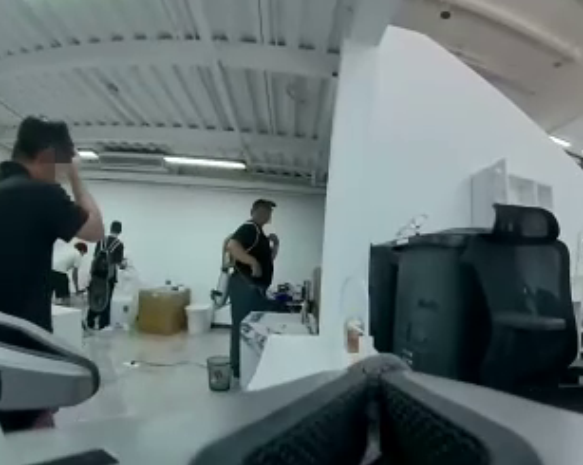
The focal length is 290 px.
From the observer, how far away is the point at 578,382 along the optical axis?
0.605 m

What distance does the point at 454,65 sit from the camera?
8.659 ft

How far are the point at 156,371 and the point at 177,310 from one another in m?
1.766

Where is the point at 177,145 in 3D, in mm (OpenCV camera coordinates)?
(-1757, -1291, 4349)

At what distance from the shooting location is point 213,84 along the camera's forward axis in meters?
2.891

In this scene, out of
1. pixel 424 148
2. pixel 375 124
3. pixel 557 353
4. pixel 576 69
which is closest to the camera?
pixel 557 353

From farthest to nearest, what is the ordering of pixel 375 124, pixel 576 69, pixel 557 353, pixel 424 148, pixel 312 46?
pixel 576 69 > pixel 424 148 > pixel 312 46 > pixel 375 124 > pixel 557 353

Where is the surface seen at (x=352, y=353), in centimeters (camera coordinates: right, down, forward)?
(23.8, 51.9, 114.4)

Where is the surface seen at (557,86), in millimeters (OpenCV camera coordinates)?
(5845, -3555, 4285)

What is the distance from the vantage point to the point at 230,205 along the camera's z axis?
5.169 metres

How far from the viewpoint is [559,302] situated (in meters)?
0.800

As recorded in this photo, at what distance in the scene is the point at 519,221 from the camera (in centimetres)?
92.9

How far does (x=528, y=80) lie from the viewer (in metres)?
4.815

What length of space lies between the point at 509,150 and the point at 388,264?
7.449 ft

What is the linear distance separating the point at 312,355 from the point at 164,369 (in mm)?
2417

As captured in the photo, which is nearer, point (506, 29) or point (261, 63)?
point (261, 63)

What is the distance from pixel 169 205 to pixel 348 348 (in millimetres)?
4691

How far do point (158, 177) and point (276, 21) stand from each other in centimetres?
380.6

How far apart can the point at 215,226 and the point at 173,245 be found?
0.789m

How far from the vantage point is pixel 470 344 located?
3.157 feet

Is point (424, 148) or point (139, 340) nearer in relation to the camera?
point (424, 148)

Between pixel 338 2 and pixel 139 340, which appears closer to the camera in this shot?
pixel 338 2

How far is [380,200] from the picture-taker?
2.339 meters
